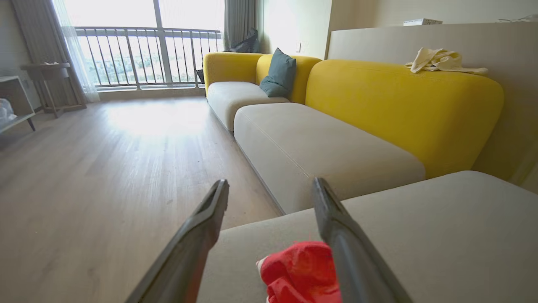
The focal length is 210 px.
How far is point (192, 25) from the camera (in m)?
3.109
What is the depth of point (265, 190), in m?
1.192
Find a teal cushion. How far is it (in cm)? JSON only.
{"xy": [279, 74], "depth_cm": 173.4}
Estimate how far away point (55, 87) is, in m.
2.368
